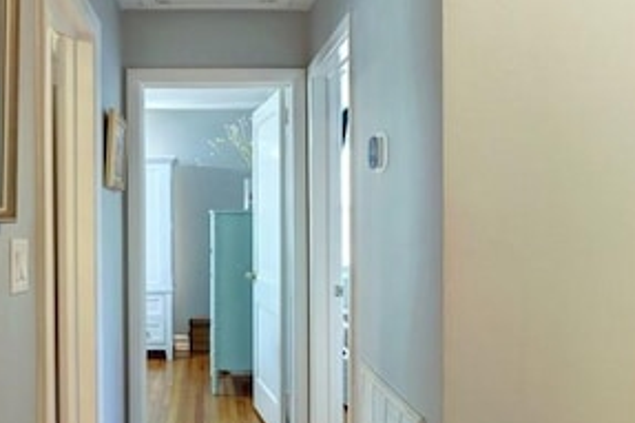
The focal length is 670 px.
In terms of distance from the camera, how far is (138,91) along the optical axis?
3.34m

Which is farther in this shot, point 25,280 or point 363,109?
point 363,109

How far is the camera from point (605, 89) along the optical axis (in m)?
1.67

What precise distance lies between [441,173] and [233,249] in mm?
3446

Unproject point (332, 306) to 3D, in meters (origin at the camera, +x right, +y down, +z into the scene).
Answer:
(0.06, 0.48, 3.44)

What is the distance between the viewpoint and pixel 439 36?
1.63 m

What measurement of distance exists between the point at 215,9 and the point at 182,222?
316 cm

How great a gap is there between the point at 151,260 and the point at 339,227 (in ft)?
10.2

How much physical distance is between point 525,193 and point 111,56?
207cm

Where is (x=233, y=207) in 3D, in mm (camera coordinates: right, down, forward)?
(-822, -41, 6374)

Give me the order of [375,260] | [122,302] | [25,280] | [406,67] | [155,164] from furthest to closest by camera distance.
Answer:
[155,164], [122,302], [375,260], [406,67], [25,280]

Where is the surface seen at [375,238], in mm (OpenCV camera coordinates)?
(180, 89, 2285)

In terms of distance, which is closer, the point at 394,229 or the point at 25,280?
the point at 25,280

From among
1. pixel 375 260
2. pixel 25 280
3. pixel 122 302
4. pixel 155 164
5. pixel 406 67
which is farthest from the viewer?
pixel 155 164

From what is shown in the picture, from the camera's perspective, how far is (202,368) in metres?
5.55

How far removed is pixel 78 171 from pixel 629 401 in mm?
1949

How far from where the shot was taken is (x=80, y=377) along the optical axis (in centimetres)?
251

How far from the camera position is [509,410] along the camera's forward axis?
1.64m

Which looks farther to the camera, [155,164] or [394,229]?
[155,164]

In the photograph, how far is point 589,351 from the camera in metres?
1.67

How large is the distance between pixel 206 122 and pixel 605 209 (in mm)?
5037

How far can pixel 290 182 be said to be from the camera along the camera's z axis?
3.49 m

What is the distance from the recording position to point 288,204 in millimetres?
3508
